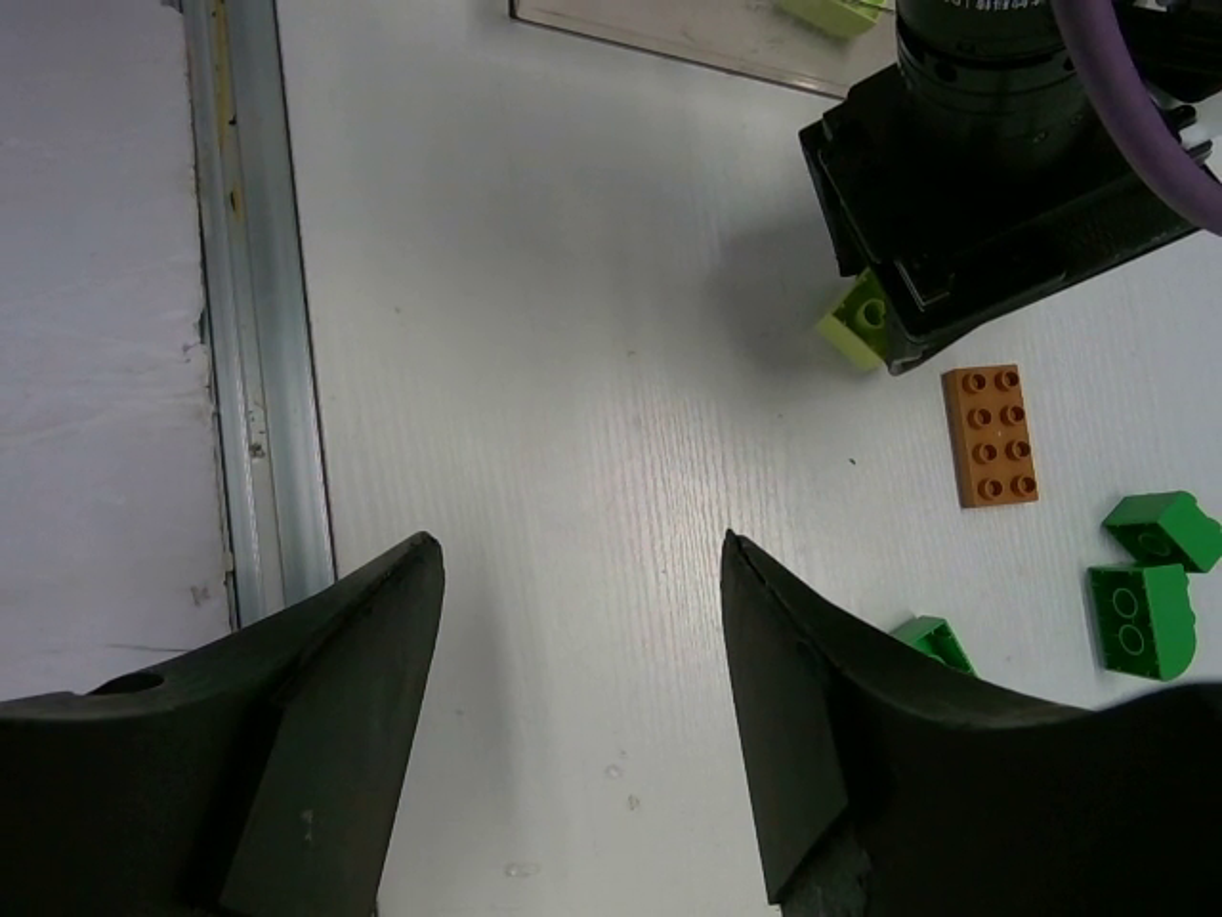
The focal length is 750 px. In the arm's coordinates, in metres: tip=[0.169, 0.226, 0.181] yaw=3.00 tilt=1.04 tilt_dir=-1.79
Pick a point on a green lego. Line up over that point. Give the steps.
Green lego: pixel (1142, 610)
Going straight down, the gripper lands at: (543, 569)
Offset right in the picture ≈ 0.254 m
Offset up in the picture ≈ -0.016 m
Picture right, in the arm's axes = (cos(yaw), sin(yaw)) = (cos(3.00), sin(3.00)) = (-0.990, 0.141)
Picture up, in the arm's axes = (-sin(yaw), cos(yaw)) = (-0.141, -0.990)
Move = offset right * picture right + offset up * picture up = 0.254 * (-0.990, 0.141) + (-0.016) * (-0.141, -0.990) = (-0.249, 0.052) m
Goal = tip + move = (0.169, 0.226) + (-0.249, 0.052) = (-0.080, 0.278) m
Distance to move = sqrt((-0.249)^2 + 0.052^2) = 0.254 m
Already lined up (within 0.02 m)? 0.254 >= 0.02, so no
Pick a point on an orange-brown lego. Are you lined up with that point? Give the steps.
Orange-brown lego: pixel (995, 467)
Going straight down, the gripper lands at: (543, 569)
Offset right in the picture ≈ 0.200 m
Offset up in the picture ≈ 0.047 m
Picture right, in the arm's axes = (cos(yaw), sin(yaw)) = (cos(3.00), sin(3.00)) = (-0.990, 0.141)
Picture up, in the arm's axes = (-sin(yaw), cos(yaw)) = (-0.141, -0.990)
Move = offset right * picture right + offset up * picture up = 0.200 * (-0.990, 0.141) + 0.047 * (-0.141, -0.990) = (-0.205, -0.018) m
Goal = tip + move = (0.169, 0.226) + (-0.205, -0.018) = (-0.036, 0.208) m
Distance to move = sqrt((-0.205)^2 + (-0.018)^2) = 0.206 m
Lined up (within 0.02 m)? 0.206 >= 0.02, so no
